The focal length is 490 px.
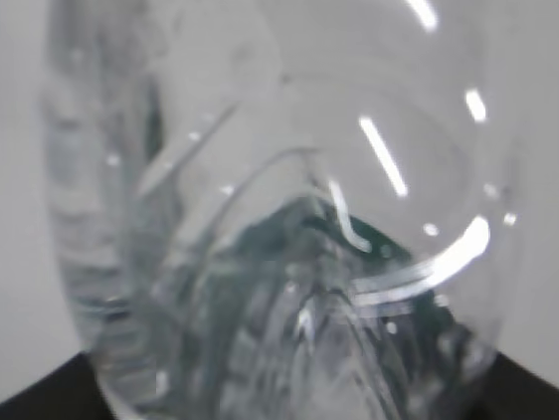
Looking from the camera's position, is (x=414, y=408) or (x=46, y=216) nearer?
(x=414, y=408)

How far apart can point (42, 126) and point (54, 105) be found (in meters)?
0.019

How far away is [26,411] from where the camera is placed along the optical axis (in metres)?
0.069

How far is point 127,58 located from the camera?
0.365m

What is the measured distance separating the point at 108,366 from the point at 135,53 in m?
0.326

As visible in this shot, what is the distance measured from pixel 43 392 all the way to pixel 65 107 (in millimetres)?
336

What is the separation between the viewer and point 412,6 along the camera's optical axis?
368 mm

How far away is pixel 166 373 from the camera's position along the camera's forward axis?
103mm

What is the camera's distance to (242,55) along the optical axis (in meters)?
0.363

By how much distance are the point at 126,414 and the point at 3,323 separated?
0.960 ft

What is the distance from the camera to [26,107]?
1.176 ft

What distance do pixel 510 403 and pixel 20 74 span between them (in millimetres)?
383

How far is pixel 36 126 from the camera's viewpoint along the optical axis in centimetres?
36.6

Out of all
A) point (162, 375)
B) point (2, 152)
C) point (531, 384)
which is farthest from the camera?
point (2, 152)

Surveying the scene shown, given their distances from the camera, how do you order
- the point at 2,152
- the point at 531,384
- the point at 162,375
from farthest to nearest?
the point at 2,152
the point at 162,375
the point at 531,384

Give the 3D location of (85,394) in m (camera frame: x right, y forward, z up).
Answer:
(-0.028, 0.073, -0.027)

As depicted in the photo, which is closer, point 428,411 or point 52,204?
point 428,411

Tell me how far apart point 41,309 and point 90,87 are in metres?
0.165

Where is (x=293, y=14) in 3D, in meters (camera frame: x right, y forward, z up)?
(0.011, 0.371, 0.150)

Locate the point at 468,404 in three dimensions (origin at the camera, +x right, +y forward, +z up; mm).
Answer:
(28, 73, -29)

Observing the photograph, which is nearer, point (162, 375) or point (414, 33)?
point (162, 375)

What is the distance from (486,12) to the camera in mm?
360

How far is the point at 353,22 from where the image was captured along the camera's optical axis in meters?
0.371
